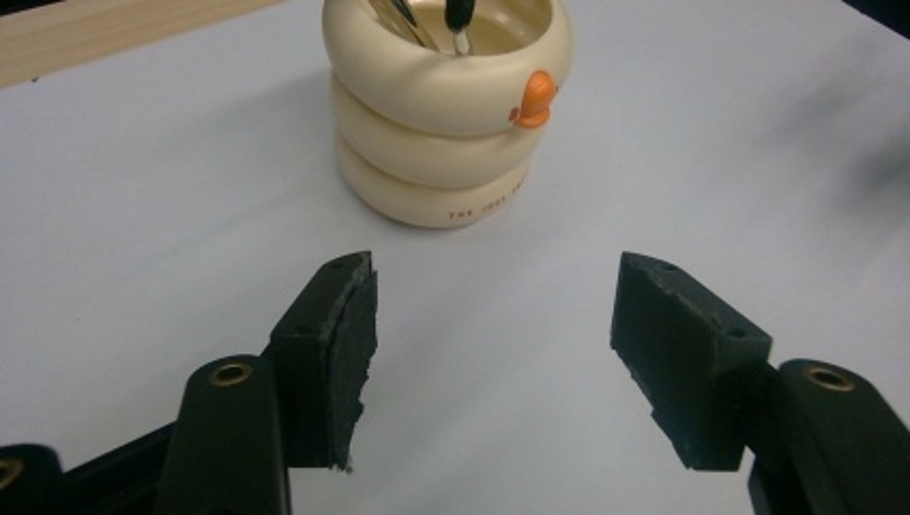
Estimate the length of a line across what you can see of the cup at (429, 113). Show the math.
Actual size: about 8.8 cm
Endpoints: (335, 113), (548, 113)
Size in the image = 548 - 335 = 213 px
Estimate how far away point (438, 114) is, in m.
0.167
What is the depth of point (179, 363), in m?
0.191
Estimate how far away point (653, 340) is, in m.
0.087
